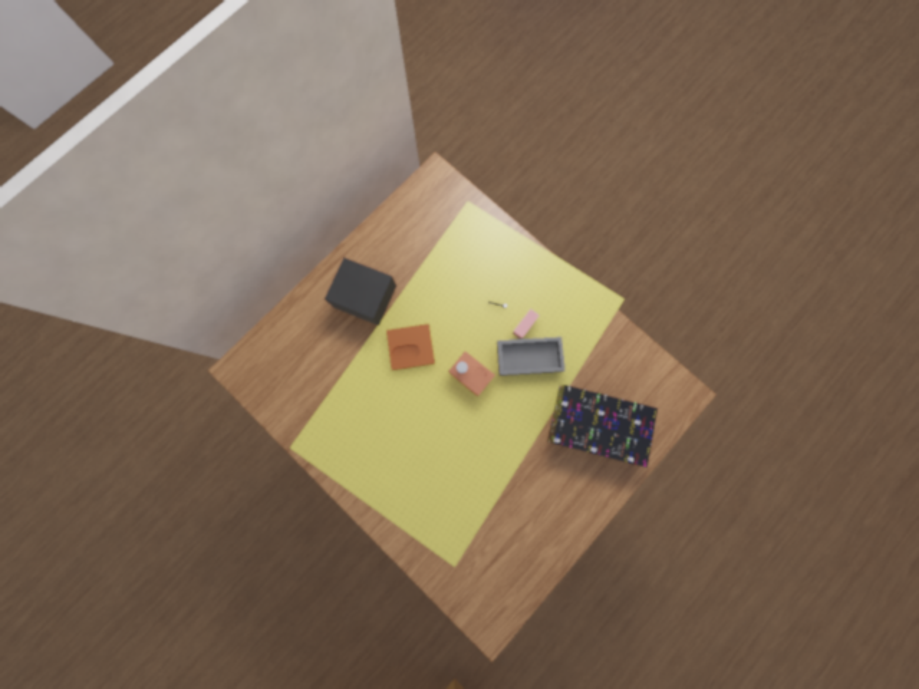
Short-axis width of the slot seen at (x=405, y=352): 32 millimeters
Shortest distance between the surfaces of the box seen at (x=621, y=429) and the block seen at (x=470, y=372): 142 millimeters
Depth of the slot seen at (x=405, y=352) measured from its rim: 10 millimeters
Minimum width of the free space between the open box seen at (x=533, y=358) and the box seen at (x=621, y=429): 31 millimeters
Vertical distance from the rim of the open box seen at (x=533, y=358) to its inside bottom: 22 millimeters
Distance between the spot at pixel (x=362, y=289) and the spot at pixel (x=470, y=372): 285 millimeters
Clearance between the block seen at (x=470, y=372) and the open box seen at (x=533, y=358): 11 millimeters
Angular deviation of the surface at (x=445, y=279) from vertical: 90 deg
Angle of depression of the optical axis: 80 deg
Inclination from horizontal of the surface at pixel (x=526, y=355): 0 deg
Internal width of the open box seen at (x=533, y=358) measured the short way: 58 millimeters
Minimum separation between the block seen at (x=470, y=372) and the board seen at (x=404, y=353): 35 millimeters
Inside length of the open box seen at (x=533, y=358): 123 millimeters
